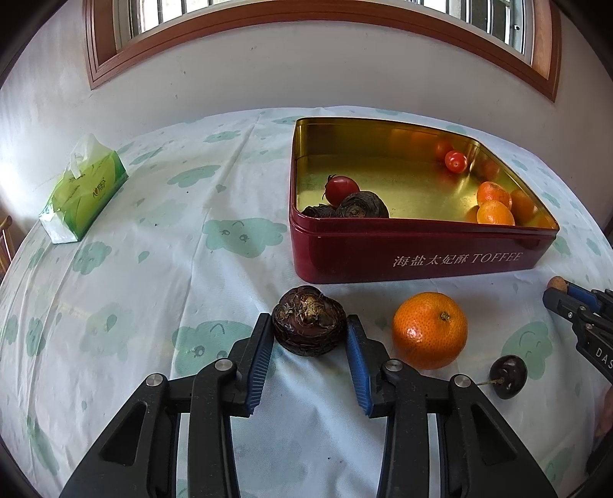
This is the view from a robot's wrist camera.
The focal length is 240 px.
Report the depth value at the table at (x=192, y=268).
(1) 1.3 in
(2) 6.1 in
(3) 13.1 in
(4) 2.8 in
2
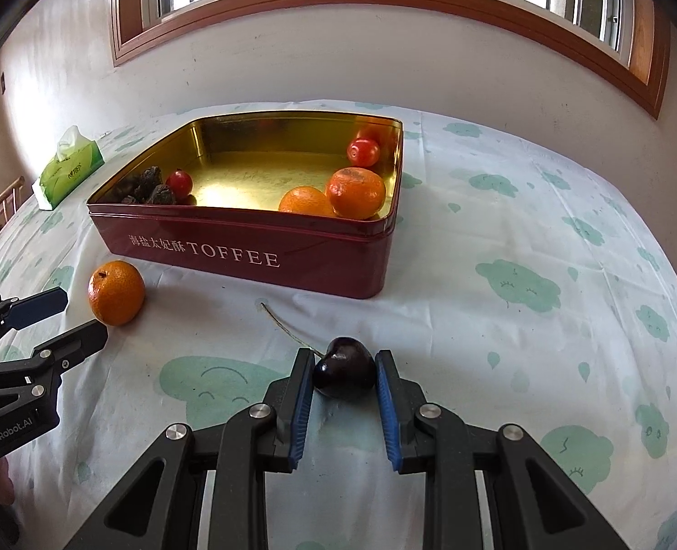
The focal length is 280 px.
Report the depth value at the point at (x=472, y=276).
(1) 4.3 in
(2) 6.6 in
2
